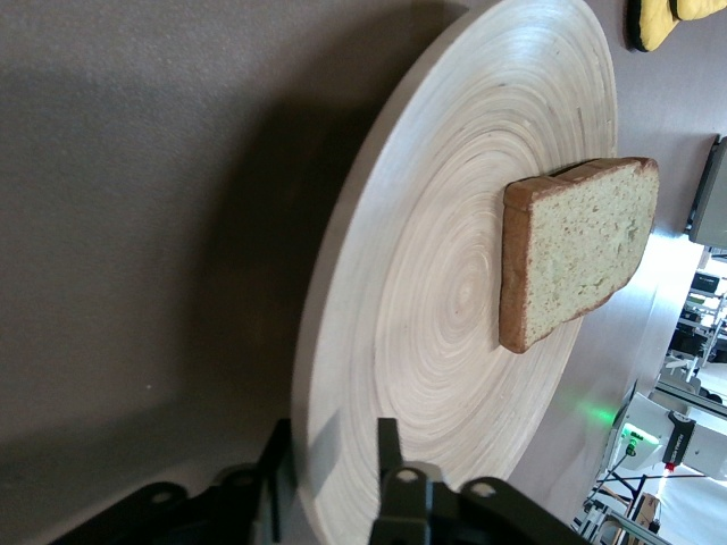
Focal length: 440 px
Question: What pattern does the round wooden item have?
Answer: It has concentric rings like a swirl.

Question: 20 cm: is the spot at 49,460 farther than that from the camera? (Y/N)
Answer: N.

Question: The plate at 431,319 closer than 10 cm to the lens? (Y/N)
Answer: N.

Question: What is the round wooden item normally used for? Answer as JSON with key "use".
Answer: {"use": "holding or serving food"}

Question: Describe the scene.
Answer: Sliced bread sits on a round, pale wooden board or plate on a grey-brown surface, with black gripper fingers reaching in from the bottom edge. Something yellow and black is partly visible in the top right corner. Below it along the right side are a grey object and a cluttered background with white equipment and a green light.

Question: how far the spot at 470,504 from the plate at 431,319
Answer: Around 12.4 cm.

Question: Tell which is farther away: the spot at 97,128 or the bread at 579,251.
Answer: Looks like the bread at 579,251.

